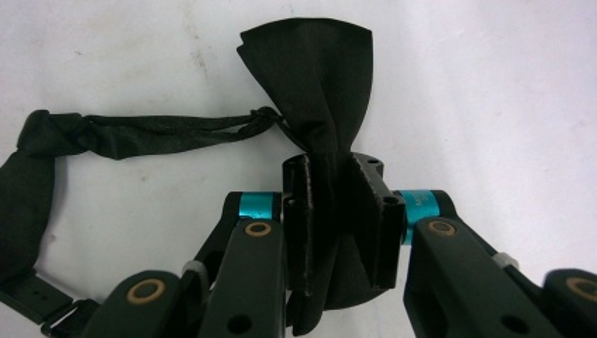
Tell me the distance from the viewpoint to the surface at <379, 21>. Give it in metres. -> 0.123 metres.
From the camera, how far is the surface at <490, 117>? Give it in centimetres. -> 12.5 centimetres.
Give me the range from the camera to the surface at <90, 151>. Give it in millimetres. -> 106 millimetres.
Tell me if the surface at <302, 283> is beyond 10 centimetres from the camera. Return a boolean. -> False
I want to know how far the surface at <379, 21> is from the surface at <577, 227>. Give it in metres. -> 0.118 metres.
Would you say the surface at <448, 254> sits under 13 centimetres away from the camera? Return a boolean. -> True
